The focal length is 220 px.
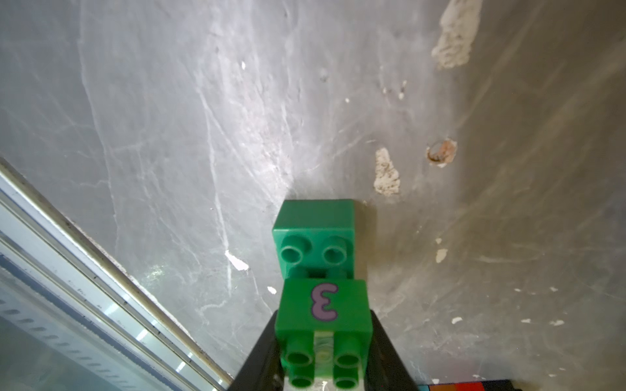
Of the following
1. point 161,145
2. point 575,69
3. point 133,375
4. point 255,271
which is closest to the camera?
point 575,69

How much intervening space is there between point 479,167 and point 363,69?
2.24 inches

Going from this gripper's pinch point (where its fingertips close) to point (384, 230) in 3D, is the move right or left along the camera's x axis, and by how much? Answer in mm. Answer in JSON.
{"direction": "right", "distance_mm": 30}

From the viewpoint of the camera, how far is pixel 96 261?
0.133 metres

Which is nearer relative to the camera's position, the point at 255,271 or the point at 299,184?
the point at 299,184

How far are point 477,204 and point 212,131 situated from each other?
0.113m

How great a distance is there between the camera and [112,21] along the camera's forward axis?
7.1cm

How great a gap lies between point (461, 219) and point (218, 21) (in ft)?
0.380

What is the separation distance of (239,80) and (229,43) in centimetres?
1.0

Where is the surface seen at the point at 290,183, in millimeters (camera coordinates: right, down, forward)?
(-13, -5, 96)

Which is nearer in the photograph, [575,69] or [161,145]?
[575,69]

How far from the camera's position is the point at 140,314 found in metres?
0.160

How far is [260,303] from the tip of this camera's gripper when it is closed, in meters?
0.063

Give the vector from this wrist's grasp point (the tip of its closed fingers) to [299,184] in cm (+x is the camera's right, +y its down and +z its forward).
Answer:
(-0.9, -5.5, 0.1)

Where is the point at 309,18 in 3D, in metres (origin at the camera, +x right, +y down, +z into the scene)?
(-0.003, -0.050, 0.067)

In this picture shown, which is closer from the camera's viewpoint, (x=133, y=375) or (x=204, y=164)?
(x=204, y=164)

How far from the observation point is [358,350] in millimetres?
70

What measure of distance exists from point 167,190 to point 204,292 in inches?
2.79

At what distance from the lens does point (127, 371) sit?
209 millimetres

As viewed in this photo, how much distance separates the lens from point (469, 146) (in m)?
0.082

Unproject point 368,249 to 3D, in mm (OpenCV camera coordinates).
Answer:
(24, 25, 111)

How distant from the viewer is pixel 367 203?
3.85 inches

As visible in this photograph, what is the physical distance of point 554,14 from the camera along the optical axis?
0.062 meters

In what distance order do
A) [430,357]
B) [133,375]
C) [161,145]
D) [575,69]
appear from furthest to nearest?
1. [133,375]
2. [430,357]
3. [161,145]
4. [575,69]

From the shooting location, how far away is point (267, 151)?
0.089 meters

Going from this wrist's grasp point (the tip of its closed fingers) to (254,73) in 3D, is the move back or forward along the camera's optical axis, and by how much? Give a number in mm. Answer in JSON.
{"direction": "back", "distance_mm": 20}

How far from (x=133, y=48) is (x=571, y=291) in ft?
0.722
